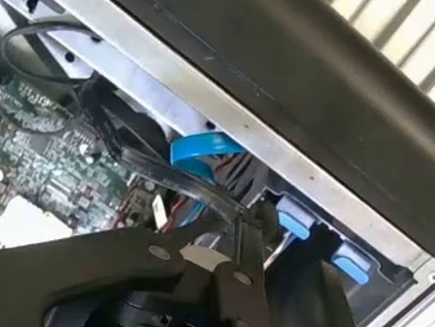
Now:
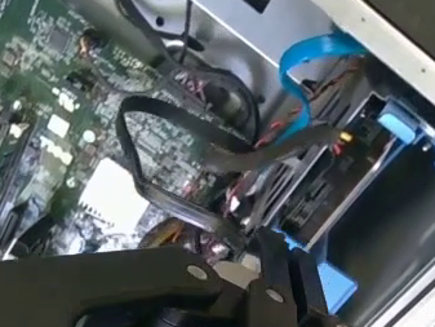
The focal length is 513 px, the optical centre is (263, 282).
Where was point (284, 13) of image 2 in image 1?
hidden
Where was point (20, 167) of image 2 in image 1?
out of view
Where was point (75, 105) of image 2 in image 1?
out of view
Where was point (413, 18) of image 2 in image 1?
[298, 128]
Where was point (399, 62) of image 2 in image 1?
[286, 169]
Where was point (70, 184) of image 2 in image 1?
out of view
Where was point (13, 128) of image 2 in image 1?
out of view
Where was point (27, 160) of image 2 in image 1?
out of view
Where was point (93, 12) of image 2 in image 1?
out of view
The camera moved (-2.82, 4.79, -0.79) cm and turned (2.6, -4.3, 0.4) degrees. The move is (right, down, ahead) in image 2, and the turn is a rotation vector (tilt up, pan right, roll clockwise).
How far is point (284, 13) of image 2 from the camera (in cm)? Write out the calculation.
Same point in image 1: hidden, so can't triangulate
Depth ≈ 24.1 cm
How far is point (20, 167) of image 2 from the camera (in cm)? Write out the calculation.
Same point in image 1: out of view, so can't triangulate
Depth ≈ 38.2 cm
